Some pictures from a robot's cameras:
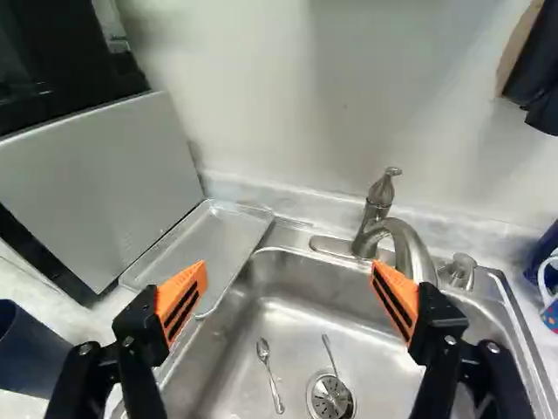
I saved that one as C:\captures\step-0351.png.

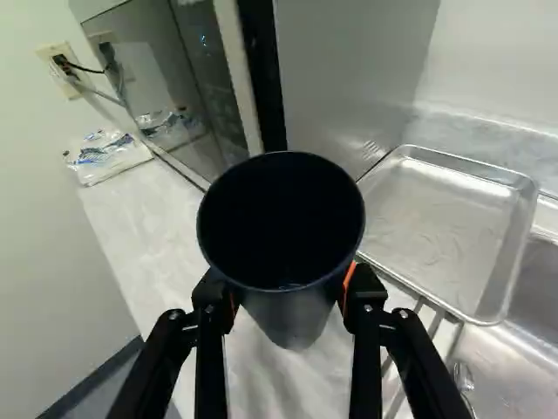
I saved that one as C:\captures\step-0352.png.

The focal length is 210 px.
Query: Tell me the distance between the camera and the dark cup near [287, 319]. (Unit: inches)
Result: 4.3in
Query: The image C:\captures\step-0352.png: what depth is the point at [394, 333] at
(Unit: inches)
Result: 4.5in
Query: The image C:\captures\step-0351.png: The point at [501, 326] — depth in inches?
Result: 15.1in
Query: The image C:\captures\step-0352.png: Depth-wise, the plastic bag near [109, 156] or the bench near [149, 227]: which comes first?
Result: the bench
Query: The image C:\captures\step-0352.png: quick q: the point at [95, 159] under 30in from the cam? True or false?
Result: true
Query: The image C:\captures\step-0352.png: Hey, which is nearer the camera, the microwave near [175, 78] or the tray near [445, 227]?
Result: the microwave
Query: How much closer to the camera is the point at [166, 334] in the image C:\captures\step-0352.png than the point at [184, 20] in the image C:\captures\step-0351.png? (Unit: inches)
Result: 12.3in
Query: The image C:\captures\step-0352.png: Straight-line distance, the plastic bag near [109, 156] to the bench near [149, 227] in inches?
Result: 11.2in
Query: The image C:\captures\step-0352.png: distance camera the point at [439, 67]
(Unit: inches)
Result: 15.4in
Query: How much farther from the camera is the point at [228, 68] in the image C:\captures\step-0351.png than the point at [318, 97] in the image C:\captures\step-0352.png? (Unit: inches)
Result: 9.8in
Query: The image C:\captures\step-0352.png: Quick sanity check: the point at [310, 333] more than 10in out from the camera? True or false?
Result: false
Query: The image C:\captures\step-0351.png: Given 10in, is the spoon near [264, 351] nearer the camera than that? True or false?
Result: false
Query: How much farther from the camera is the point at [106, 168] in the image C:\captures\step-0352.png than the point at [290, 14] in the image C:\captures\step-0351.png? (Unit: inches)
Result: 5.7in
